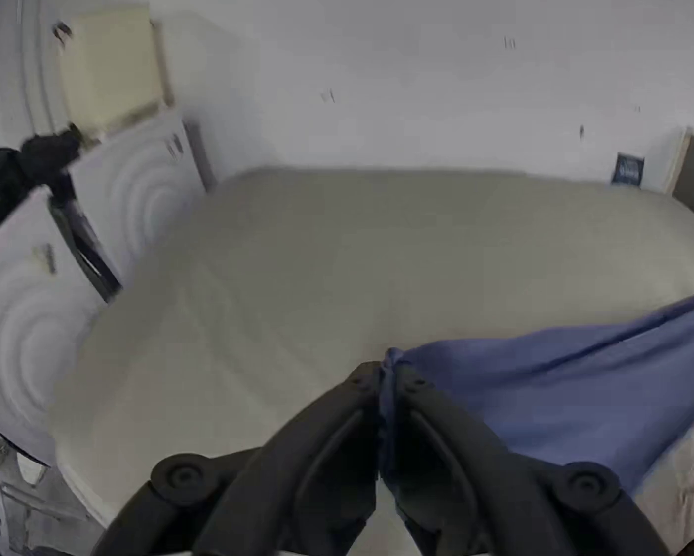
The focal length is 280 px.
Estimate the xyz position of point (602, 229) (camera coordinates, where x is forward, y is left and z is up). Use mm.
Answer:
(563, -715, 122)

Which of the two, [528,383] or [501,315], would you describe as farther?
[501,315]

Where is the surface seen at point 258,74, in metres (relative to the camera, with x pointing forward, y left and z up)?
(0.858, 0.369, 0.750)

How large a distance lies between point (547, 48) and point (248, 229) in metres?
1.142

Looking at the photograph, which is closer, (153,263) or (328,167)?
(153,263)

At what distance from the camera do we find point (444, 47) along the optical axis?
67.1 cm

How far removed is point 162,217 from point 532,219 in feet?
3.992

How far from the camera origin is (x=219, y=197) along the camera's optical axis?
3.074 ft

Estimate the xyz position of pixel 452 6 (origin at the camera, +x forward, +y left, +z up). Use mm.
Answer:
(560, -299, 857)

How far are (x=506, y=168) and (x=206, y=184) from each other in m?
1.357

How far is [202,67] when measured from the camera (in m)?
0.855

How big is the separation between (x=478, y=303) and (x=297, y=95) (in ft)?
3.081

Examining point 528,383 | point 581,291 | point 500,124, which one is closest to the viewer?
point 528,383

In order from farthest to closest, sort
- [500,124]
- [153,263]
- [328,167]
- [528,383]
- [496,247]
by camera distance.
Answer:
[328,167]
[500,124]
[153,263]
[496,247]
[528,383]

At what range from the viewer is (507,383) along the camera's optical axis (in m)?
0.357

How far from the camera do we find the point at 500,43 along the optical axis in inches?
23.75

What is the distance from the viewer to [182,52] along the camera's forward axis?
81.1 centimetres

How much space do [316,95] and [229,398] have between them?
3.189ft

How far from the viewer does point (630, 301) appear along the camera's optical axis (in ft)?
1.265

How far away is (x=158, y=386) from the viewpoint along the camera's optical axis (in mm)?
428

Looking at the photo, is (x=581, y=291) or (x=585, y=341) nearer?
(x=585, y=341)

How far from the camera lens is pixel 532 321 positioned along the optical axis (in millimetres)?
420

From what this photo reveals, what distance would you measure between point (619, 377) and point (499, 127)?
2.923 ft
